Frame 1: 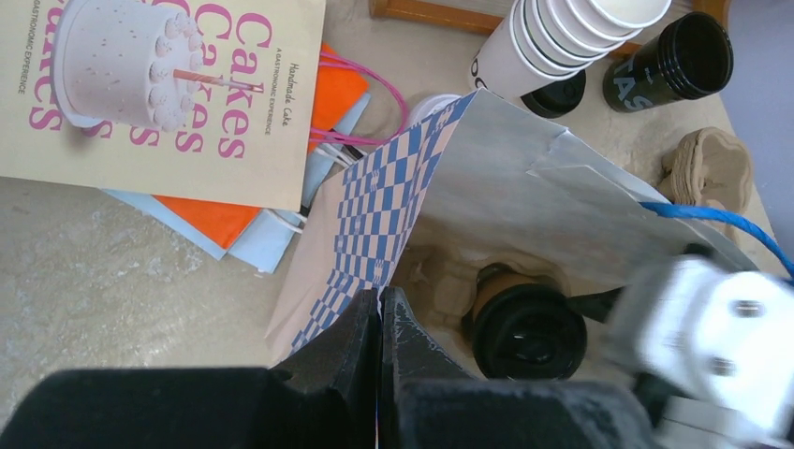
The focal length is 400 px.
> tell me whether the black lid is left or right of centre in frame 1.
right
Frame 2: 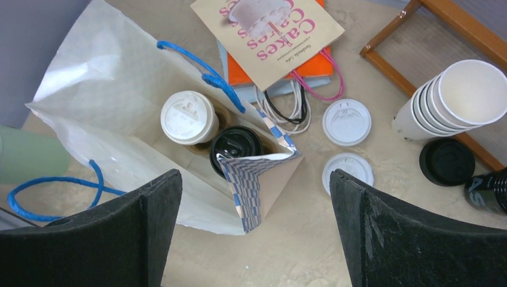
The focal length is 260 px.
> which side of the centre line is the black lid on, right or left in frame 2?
right
